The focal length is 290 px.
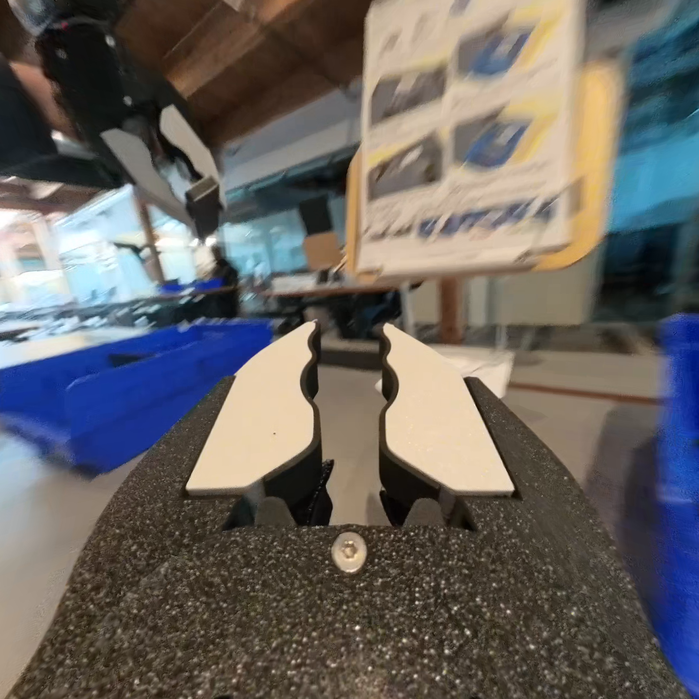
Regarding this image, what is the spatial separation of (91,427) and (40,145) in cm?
24.9

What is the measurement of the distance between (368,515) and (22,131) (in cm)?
40.6

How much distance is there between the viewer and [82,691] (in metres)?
0.036

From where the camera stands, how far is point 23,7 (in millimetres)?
192

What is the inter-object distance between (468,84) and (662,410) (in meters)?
0.460

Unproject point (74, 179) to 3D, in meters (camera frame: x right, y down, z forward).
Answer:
(-3.686, -2.281, 3.931)

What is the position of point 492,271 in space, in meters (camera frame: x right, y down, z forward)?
(0.183, -0.100, 0.377)

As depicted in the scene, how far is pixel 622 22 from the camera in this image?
2.402 metres

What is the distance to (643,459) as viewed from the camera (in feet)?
0.796

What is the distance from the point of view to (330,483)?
0.255m

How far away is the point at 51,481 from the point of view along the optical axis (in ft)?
0.983

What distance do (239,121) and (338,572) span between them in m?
6.062

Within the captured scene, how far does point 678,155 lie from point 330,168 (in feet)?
12.104

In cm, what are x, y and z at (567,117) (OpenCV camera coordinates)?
(25.1, -26.7, 33.8)

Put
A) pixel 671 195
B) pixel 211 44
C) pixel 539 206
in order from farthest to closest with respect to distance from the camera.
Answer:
pixel 211 44 → pixel 671 195 → pixel 539 206

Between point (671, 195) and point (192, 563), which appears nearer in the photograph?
point (192, 563)

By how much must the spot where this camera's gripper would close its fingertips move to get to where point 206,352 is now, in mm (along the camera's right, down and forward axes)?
(-189, 15, 245)

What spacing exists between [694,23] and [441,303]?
2.982 meters

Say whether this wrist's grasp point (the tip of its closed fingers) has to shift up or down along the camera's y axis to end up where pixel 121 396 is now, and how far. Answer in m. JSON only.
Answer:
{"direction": "down", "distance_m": 0.059}

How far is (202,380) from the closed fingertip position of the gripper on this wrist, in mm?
319

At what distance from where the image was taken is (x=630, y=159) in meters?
2.663

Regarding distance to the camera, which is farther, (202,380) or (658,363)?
(658,363)

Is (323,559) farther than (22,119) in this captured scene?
No

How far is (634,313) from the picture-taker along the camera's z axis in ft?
9.715

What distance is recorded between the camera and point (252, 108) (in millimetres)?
4406

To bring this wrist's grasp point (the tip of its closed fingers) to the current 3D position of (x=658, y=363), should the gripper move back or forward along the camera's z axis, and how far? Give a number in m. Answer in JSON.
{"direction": "forward", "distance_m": 0.276}

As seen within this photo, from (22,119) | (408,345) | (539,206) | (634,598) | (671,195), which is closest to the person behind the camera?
(634,598)
